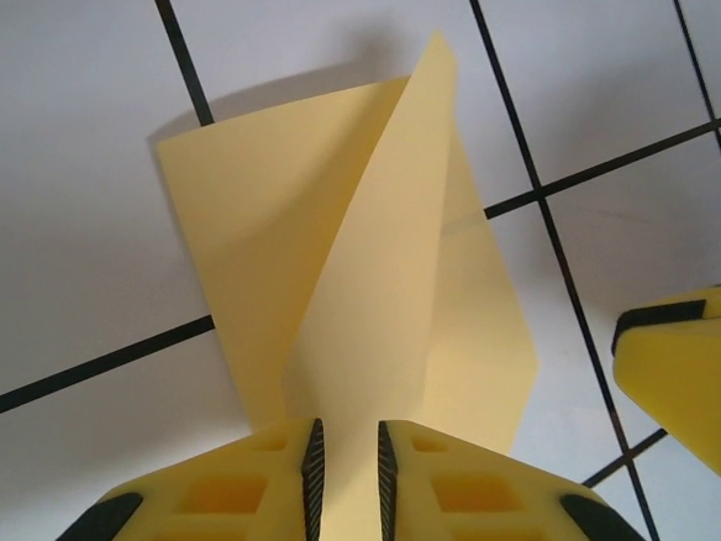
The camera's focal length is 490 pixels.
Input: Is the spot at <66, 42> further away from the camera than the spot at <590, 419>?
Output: No.
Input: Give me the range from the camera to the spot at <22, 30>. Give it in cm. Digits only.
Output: 11.5
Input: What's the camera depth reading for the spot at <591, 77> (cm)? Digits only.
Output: 18.4
